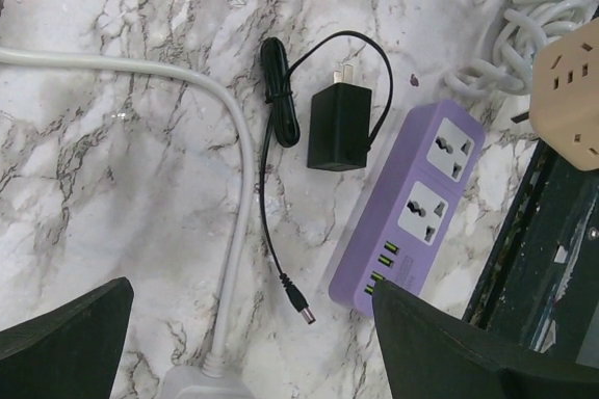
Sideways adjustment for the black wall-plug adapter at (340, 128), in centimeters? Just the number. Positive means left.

-4.9

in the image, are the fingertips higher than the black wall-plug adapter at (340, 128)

no

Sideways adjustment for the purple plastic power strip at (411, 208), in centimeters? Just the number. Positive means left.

-10.3

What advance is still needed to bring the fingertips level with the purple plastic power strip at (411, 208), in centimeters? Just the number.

11.1

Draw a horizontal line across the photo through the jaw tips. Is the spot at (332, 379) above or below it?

below

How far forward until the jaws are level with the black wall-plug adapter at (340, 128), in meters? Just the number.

0.124

